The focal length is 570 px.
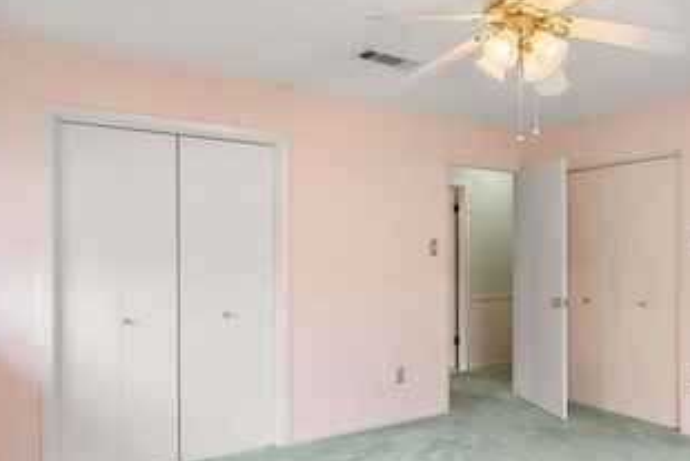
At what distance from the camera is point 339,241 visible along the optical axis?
4115 millimetres

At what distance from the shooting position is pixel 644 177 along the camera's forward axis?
12.7ft

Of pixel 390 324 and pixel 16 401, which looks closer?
pixel 16 401

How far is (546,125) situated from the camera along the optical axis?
4687mm

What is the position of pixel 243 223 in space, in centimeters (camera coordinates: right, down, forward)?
(-58, -3, 388)

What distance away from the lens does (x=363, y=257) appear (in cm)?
419

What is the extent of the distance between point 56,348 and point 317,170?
5.93ft

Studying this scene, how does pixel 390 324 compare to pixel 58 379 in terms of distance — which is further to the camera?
pixel 390 324

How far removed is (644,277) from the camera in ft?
12.6

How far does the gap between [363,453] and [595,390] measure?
2.04m

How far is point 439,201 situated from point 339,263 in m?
0.98

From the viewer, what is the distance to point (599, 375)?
422 centimetres

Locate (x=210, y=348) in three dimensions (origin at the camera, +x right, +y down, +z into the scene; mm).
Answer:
(-776, 750, 3763)

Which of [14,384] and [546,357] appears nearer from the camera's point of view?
[14,384]

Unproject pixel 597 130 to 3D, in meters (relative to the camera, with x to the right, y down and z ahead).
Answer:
(2.04, -0.81, 4.27)

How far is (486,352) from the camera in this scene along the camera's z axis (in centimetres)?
620

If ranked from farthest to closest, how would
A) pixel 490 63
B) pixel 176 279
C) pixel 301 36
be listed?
pixel 176 279 > pixel 301 36 > pixel 490 63

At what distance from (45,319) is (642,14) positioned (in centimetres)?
332

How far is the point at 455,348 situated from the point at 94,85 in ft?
13.8

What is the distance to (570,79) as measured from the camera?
11.3 ft

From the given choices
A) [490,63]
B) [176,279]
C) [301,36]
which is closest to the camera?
[490,63]

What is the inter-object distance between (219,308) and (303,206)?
0.85 m

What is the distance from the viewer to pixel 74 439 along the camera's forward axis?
11.2ft
